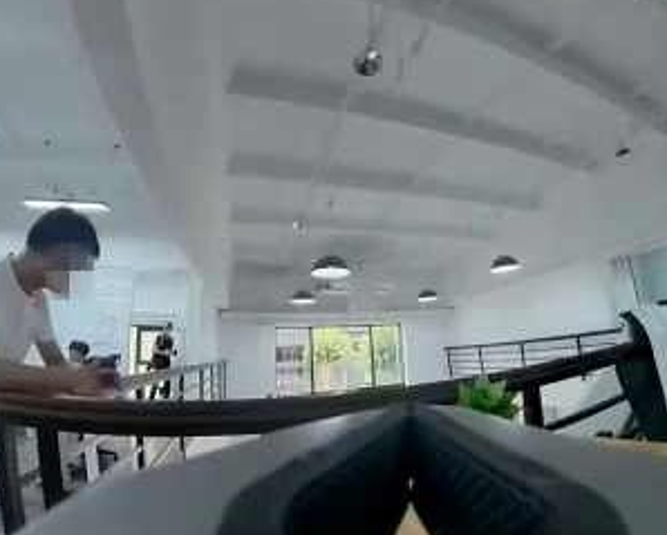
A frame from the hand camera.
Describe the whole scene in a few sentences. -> A bright, white indoor space with a high ceiling is seen past a dark gripper in the foreground. A person in a white top leans on a railing at the left, with other people farther back. Dome-shaped lamps hang from the ceiling, and a window at the far end looks out on greenery.
Looking at this photo, what's the depth of the railing at (202, 417)? -> Close to 0.83 m.
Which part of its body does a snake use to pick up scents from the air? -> A snake uses its tongue to pick up scents from the air.
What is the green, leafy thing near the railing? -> A plant
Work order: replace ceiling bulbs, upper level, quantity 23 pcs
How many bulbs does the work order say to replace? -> 23 pcs
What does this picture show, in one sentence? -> It shows a white, high-ceilinged room with railings, hanging lamps and a few people, viewed from a camera just above a gripper.
How much is the distance from the railing at (202, 417) to pixel (583, 189)? -> 6.39 m or so.
